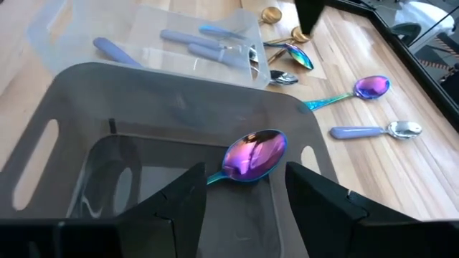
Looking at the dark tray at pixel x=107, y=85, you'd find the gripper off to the right in this shot.
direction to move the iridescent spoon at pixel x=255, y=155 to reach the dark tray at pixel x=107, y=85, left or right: left
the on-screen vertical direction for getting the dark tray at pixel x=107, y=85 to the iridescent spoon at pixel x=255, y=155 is down
